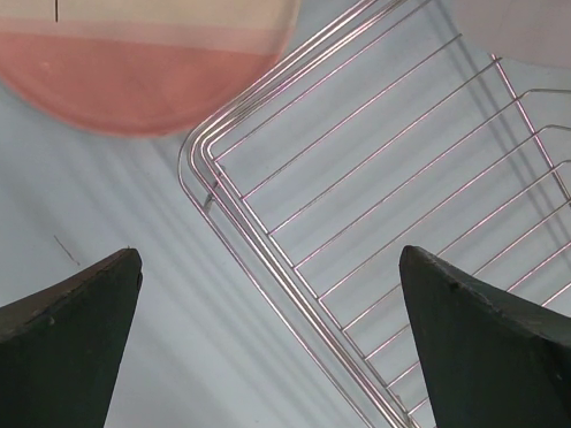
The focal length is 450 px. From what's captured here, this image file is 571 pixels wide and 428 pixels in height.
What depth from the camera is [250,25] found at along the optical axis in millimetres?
288

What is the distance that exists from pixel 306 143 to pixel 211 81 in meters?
0.077

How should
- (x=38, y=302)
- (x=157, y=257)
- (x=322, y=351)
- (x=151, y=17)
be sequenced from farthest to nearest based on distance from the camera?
(x=322, y=351) > (x=157, y=257) > (x=151, y=17) > (x=38, y=302)

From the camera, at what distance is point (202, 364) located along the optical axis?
1.084 feet

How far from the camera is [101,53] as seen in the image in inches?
10.80

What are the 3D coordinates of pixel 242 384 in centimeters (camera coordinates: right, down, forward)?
(-3.3, 12.9, 34.0)

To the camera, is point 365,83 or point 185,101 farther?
point 365,83

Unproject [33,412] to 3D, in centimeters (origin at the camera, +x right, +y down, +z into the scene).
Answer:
(-4.8, 3.8, 8.4)

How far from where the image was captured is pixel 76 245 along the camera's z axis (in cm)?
29.6

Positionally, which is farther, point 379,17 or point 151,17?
point 379,17

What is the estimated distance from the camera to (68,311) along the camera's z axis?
0.097 meters

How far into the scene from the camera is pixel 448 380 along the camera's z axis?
0.111 m

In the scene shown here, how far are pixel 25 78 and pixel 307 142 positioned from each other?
7.22 inches

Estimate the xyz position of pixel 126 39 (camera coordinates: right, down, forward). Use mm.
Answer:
(-100, -109, 276)

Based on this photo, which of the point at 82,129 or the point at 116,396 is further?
the point at 116,396

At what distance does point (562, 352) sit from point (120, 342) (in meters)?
0.110

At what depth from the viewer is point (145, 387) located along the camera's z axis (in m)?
0.325

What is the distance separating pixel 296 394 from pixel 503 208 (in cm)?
21.8

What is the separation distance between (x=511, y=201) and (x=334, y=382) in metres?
0.200

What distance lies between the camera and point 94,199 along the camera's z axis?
0.293m

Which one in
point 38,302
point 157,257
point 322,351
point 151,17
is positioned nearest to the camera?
point 38,302

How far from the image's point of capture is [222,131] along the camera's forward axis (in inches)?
11.86

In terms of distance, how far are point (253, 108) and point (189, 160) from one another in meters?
0.056
